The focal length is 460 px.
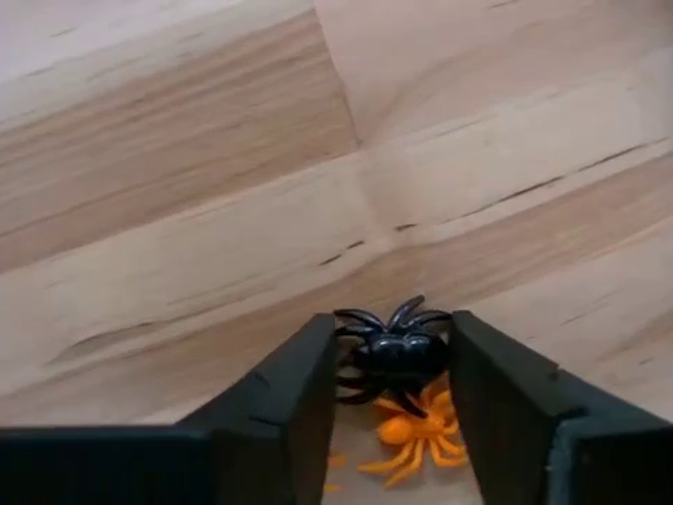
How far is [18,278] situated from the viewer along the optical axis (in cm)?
10.9

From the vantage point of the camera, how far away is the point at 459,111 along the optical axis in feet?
0.357

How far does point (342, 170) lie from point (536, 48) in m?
0.056

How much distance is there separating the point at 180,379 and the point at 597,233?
4.21 inches

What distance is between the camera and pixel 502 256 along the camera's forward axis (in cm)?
10.9

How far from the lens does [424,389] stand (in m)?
0.105

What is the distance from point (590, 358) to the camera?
108 mm

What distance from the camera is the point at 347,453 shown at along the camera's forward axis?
10.8 cm

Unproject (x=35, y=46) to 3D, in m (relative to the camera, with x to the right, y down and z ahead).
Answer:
(-0.071, -0.049, 0.109)

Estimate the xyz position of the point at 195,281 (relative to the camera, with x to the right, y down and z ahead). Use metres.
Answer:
(-0.033, 0.007, 0.109)

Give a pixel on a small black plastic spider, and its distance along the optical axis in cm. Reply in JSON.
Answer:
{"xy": [391, 349], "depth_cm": 10.2}

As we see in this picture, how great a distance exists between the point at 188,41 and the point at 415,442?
0.109m

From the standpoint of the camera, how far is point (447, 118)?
109mm

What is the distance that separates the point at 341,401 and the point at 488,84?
84 mm

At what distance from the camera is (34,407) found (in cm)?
10.9
